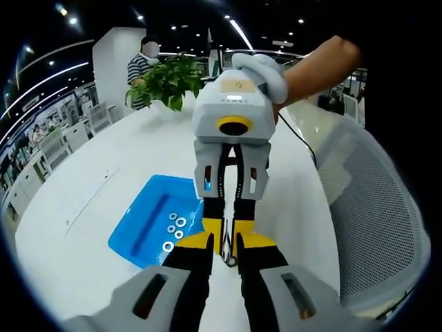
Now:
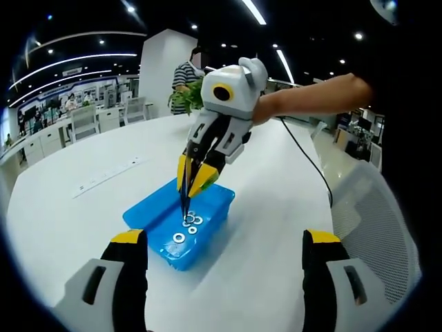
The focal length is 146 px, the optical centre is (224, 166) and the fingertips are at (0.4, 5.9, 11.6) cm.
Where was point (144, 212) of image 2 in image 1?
[127, 231]
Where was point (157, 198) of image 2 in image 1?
[134, 211]
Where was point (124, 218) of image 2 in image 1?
[110, 244]
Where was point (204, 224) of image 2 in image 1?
[189, 224]
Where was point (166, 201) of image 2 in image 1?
[147, 210]
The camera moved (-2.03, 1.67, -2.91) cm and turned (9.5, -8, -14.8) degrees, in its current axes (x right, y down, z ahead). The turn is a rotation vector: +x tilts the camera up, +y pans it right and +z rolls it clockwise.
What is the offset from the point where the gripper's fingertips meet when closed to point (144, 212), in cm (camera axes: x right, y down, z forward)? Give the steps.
Same point in image 1: (127, 231)
Lens distortion: too large to triangulate
Estimated depth ≈ 21.6 cm
Right of the camera ≈ -13.7 cm
Down from the camera ≈ 7.9 cm
Offset = (right, down, depth) - fingertips = (-13.7, 7.9, 21.6) - (0.4, 5.9, 11.6) = (-14.1, 2.0, 10.0) cm
Between the fingers? no
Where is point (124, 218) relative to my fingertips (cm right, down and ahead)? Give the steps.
Same point in image 1: (110, 244)
Lens distortion: too large to triangulate
Estimated depth ≈ 17.2 cm
Right of the camera ≈ -14.9 cm
Down from the camera ≈ 7.7 cm
Offset = (right, down, depth) - fingertips = (-14.9, 7.7, 17.2) - (0.4, 5.9, 11.6) = (-15.3, 1.8, 5.6) cm
Between the fingers? no
